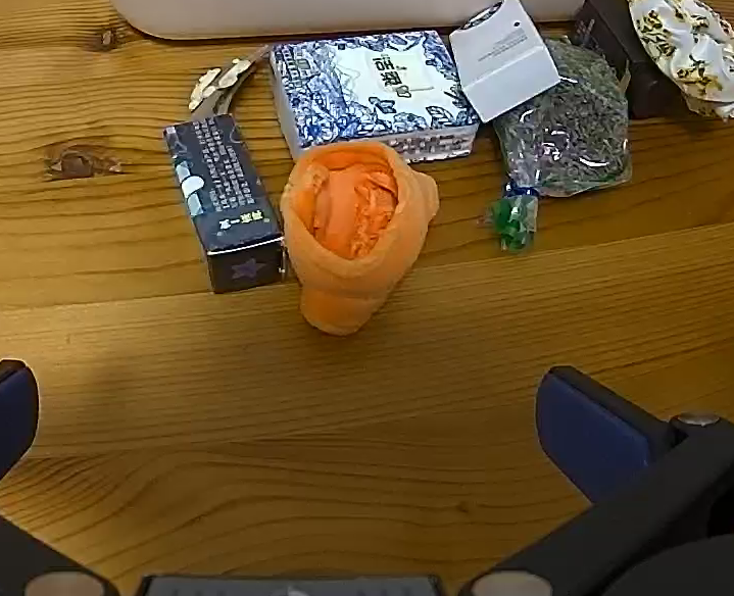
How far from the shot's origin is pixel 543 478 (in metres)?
0.212

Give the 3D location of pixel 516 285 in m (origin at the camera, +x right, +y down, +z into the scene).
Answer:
(0.048, -0.003, 0.242)

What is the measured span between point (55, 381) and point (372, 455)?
0.300 feet

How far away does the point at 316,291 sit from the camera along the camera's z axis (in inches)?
8.26

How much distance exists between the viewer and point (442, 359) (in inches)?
8.90

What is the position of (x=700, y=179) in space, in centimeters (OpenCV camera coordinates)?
(13.2, -4.3, 27.7)

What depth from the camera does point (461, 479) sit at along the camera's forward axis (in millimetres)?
209

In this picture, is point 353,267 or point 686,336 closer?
point 353,267

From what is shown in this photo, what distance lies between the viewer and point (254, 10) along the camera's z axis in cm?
25.7

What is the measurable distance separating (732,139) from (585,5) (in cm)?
8.5

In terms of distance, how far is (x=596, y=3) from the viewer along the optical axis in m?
0.274

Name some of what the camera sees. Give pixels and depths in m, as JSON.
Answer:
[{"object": "floral scrunchie", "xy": [693, 48], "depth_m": 0.249}, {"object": "dark slim box", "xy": [224, 206], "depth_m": 0.213}, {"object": "orange rolled sock", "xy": [356, 227], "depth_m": 0.218}, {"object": "blue-and-white patterned box", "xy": [372, 94], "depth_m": 0.243}, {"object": "dark brown box", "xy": [617, 43], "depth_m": 0.265}, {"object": "small white box", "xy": [504, 58], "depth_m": 0.234}]

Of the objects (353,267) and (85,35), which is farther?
(85,35)

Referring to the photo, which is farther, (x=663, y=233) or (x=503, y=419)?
(x=663, y=233)

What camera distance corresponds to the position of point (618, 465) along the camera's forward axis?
0.373 feet

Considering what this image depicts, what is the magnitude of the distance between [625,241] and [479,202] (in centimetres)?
5.4

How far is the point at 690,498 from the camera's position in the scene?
80 mm

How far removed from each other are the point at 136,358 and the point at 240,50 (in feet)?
0.426
